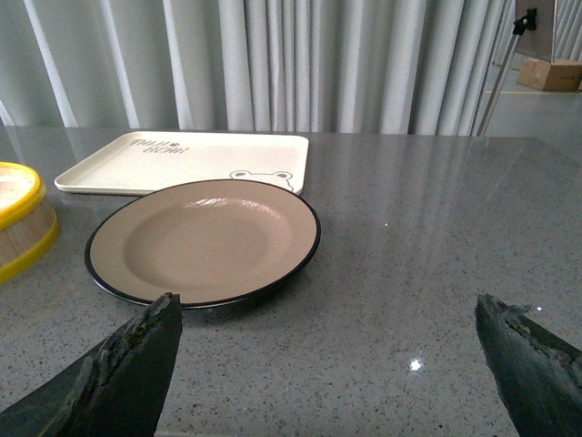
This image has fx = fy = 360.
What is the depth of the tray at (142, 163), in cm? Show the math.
Actual size: about 37.3 cm
Edges: (80, 162), (305, 166)
Size in pixels = sqrt((305 - 80)^2 + (166 - 162)^2) = 225 px
Distance from the camera = focal length * actual size / size in pixels = 360 * 37.3 / 225 = 59.7 cm
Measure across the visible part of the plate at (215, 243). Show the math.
Actual size: about 21.4 cm
Edges: (86, 257), (320, 231)
Size in pixels = sqrt((320 - 86)^2 + (257 - 231)^2) = 235 px
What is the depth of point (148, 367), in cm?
8.1
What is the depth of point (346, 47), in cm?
71.4
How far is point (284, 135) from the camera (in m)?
0.743
